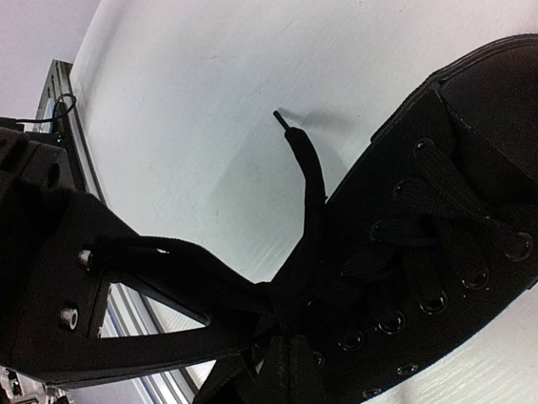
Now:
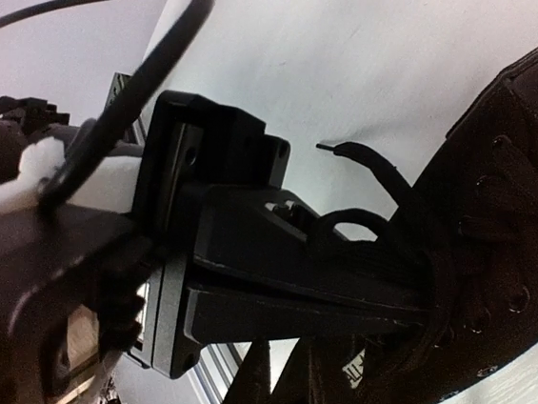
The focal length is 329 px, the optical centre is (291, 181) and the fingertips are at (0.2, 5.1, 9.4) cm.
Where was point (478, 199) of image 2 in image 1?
[395, 203]
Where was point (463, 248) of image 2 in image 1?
[372, 252]
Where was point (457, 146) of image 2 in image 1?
[381, 148]
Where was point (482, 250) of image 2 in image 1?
[394, 254]
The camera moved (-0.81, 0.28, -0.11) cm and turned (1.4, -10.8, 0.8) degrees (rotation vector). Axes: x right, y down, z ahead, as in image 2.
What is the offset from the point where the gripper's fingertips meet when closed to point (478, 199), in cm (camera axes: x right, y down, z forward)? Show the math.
In image 1: (395, 203)
Lens distortion: too large to triangulate
Depth by eye: about 10.1 cm
Right of the camera: about 6.5 cm
Down from the camera: about 0.6 cm
Offset = (right, down, depth) - fingertips = (6.5, 0.6, 10.1) - (0.2, 5.1, 9.4) = (6.3, -4.5, 0.7) cm
Would closing now pinch that exact spot? no
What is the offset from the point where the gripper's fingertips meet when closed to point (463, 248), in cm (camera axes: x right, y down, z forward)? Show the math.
In image 1: (372, 252)
Lens distortion: too large to triangulate
Depth by eye: about 10.0 cm
Right of the camera: about 5.9 cm
Down from the camera: about 2.3 cm
Offset = (right, down, depth) - fingertips = (5.9, 2.3, 10.0) - (0.2, 5.1, 9.4) = (5.7, -2.8, 0.6) cm
Would closing now pinch that exact spot? no
